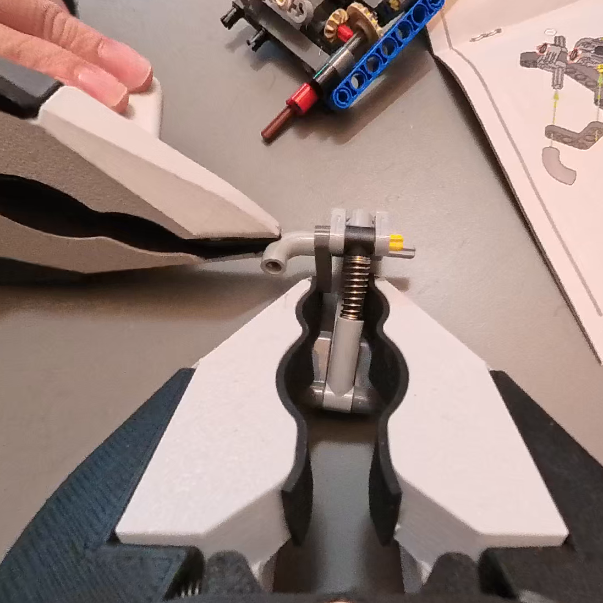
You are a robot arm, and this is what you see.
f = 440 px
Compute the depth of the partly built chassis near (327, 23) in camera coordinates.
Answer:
approx. 17.6 cm
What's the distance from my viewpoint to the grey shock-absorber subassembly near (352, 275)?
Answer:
approx. 11.9 cm
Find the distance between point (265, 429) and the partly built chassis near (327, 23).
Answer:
approx. 16.3 cm
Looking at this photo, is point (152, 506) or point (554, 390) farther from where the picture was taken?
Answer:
point (554, 390)
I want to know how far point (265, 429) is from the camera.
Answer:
approx. 8.0 cm
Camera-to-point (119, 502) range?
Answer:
approx. 6.9 cm
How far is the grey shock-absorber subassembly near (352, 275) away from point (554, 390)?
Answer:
approx. 7.7 cm
